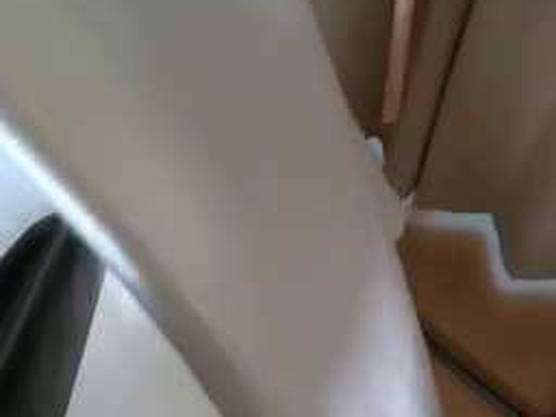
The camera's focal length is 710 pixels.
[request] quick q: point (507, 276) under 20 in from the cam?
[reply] No
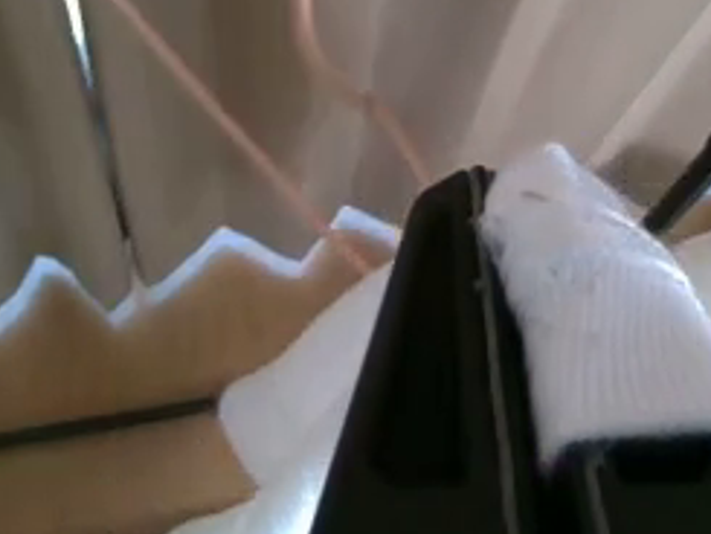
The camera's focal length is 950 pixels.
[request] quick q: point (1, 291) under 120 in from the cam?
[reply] Yes
